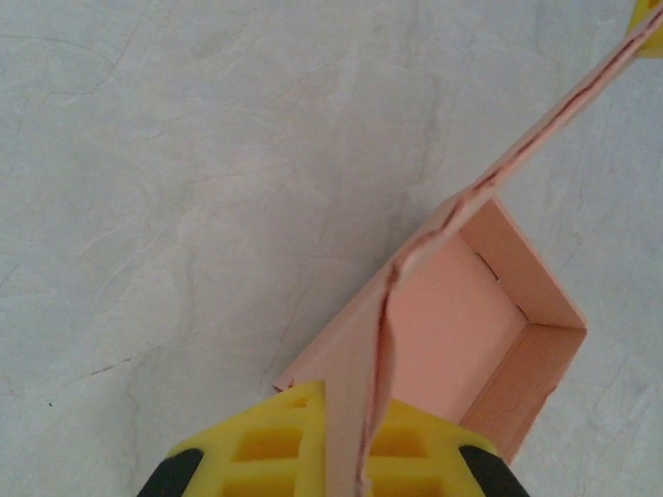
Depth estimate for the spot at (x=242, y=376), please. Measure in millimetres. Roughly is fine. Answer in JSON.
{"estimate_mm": 206}
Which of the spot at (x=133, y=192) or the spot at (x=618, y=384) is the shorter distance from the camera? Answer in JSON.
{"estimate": "spot at (x=133, y=192)"}
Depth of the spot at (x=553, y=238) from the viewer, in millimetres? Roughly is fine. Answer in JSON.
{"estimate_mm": 300}
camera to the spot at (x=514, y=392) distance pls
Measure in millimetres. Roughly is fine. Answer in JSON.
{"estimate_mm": 234}
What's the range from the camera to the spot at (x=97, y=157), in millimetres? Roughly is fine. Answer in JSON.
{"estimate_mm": 207}
